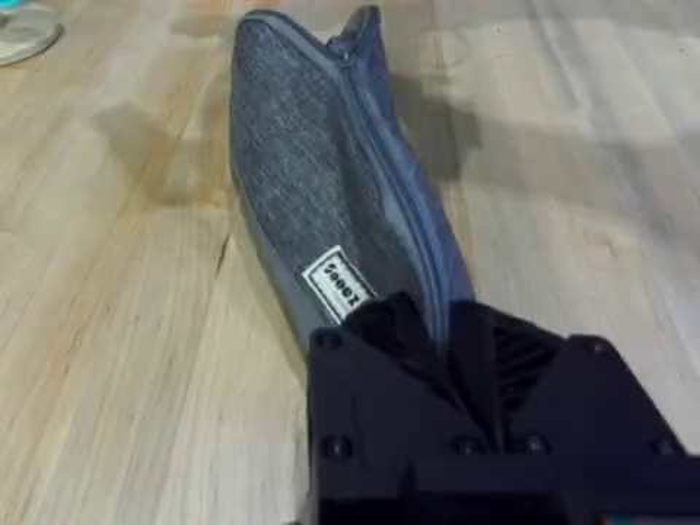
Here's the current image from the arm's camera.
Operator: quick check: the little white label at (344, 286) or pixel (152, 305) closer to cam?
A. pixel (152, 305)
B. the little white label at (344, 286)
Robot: B
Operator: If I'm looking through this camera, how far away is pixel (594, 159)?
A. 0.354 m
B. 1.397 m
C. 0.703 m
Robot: A
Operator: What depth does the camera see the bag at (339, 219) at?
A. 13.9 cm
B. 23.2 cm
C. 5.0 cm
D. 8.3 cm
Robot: B
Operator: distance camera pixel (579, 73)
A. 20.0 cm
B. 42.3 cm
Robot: B
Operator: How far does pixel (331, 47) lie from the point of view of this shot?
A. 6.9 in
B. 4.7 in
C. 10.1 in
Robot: C
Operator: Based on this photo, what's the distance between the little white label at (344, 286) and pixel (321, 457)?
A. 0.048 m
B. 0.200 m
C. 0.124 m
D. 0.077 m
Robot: C
